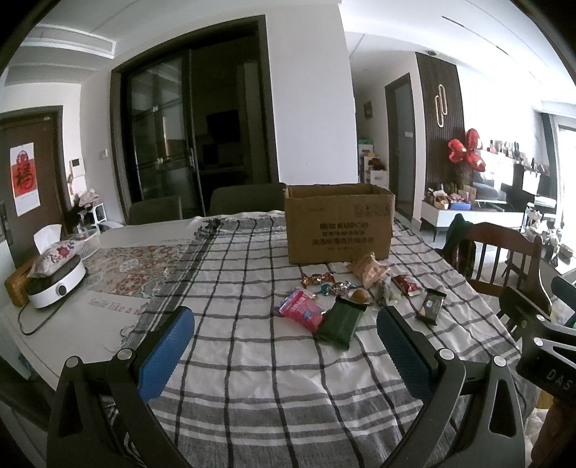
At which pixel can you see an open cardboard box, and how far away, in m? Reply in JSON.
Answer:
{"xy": [338, 223], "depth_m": 0.442}

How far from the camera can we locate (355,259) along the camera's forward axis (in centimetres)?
47.7

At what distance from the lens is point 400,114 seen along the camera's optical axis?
261.7 centimetres

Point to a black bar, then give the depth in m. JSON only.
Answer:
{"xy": [431, 307], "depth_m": 0.300}

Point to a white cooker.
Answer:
(56,284)

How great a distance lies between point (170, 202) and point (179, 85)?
4.184 feet

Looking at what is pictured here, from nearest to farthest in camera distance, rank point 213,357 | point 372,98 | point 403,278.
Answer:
point 213,357 < point 403,278 < point 372,98

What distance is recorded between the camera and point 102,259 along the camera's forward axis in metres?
0.605

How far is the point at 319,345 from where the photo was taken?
11.01 inches

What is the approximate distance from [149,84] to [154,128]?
1.552ft

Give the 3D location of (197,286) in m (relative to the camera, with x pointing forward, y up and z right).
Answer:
(0.439, -0.087, -0.186)

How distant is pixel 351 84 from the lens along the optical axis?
4.180 ft

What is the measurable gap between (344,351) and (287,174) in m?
1.480

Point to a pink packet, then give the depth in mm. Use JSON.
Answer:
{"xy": [301, 313], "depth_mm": 313}

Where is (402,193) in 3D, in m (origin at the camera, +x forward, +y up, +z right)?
(3.072, 0.813, 1.841)

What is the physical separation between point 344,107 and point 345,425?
1.727 metres

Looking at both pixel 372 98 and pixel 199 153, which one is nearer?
pixel 199 153

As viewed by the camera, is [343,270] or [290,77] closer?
[343,270]

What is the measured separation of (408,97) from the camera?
7.360 feet

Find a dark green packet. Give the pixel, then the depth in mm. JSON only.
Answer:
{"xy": [342, 322], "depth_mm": 302}

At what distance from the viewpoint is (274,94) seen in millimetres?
1333

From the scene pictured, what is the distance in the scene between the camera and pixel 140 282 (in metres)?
0.457

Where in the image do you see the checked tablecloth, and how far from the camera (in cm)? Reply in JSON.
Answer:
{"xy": [252, 360], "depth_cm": 26.4}
